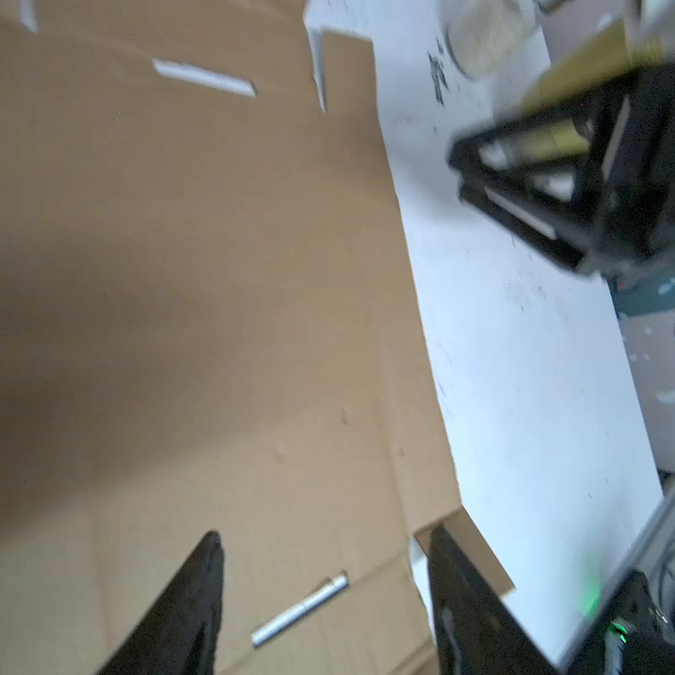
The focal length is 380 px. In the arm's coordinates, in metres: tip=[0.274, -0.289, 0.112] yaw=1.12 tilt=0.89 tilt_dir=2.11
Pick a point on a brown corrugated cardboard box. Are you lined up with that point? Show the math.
Brown corrugated cardboard box: pixel (110, 355)
Spot straight below the gripper: (196, 496)
Error right in the image: about -0.041 m
Error up in the image: about 0.058 m
Image right, in the arm's axes = (cos(yaw), sin(yaw)) = (cos(1.12), sin(1.12)) = (0.436, 0.900)
Image up, in the arm's axes = (-sin(yaw), cos(yaw)) = (-0.900, 0.436)
Move = error right * image right + error up * image up = -0.041 * (0.436, 0.900) + 0.058 * (-0.900, 0.436) = (-0.070, -0.012) m
New position = tip + move = (0.274, -0.289) + (-0.070, -0.012) = (0.204, -0.301) m
Length of the move = sqrt((-0.070)^2 + (-0.012)^2) = 0.071 m
Lined up (within 0.02 m)? 0.071 >= 0.02, so no
